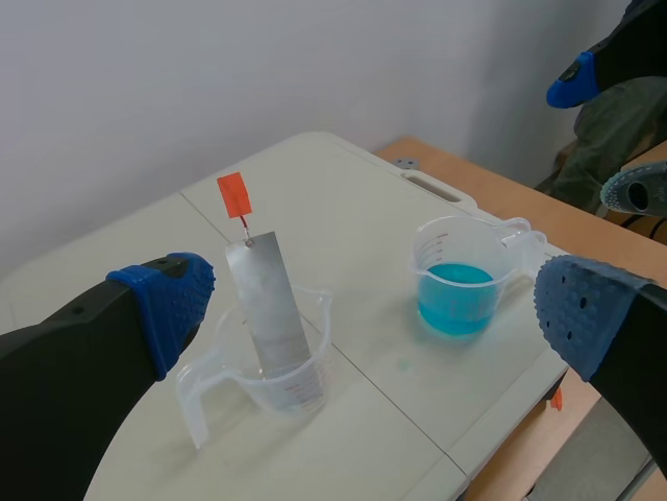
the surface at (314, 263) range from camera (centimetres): 49.7
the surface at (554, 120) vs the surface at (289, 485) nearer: surface at (289, 485)
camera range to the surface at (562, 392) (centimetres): 58.5
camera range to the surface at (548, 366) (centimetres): 36.9
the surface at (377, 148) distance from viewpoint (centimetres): 110.7
